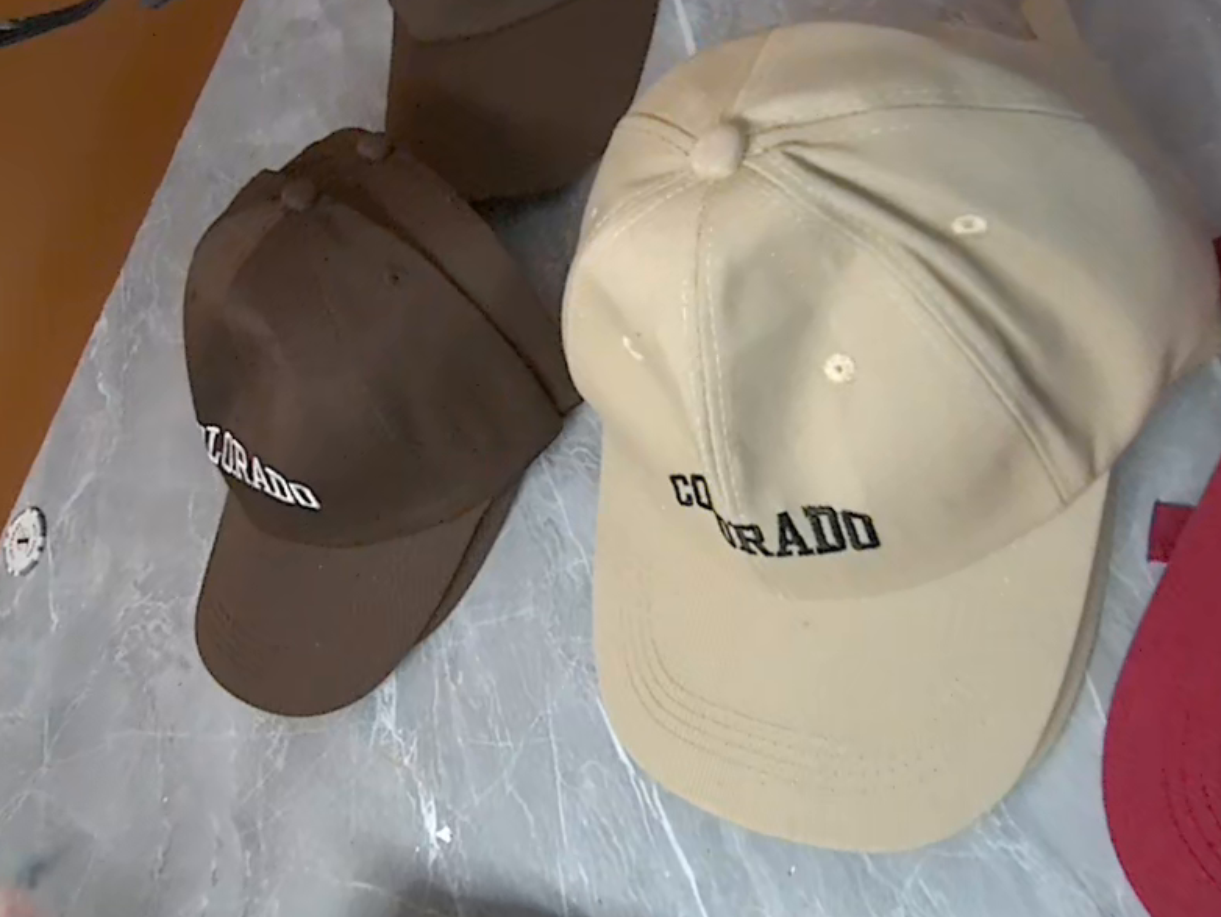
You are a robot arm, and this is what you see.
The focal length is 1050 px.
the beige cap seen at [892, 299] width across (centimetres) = 18
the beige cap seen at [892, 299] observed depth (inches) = 11
